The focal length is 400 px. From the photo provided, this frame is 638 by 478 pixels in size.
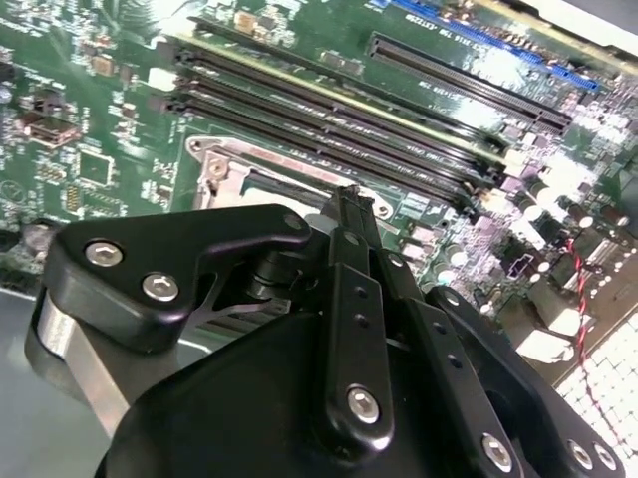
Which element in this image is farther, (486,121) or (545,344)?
(545,344)

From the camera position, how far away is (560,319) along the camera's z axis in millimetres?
193

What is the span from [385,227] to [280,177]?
59mm

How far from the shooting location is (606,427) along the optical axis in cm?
17.3

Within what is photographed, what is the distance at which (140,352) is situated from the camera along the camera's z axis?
0.233 feet

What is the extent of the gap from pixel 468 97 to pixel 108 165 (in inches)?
6.56

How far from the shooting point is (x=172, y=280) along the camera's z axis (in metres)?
0.075

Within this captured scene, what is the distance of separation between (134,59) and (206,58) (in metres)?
0.033

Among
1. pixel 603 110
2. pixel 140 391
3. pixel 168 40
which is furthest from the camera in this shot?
pixel 603 110

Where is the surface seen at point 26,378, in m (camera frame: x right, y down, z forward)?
(-0.142, 0.069, 0.190)

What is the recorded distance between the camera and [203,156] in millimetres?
183

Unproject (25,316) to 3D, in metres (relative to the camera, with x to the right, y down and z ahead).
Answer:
(-0.162, 0.044, 0.216)

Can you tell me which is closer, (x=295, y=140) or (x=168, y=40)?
(x=168, y=40)

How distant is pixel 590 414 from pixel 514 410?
0.128 metres

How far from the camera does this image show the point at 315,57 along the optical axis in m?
0.161

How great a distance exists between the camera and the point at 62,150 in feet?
0.612

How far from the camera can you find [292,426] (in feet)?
0.205

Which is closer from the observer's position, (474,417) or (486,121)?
(474,417)

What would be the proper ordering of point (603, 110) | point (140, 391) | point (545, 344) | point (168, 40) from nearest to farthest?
point (140, 391)
point (168, 40)
point (603, 110)
point (545, 344)

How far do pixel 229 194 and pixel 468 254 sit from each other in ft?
0.414

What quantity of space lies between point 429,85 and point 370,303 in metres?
0.114

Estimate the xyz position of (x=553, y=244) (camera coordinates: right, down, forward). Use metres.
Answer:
(0.112, 0.004, 0.185)

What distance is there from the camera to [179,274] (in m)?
0.077
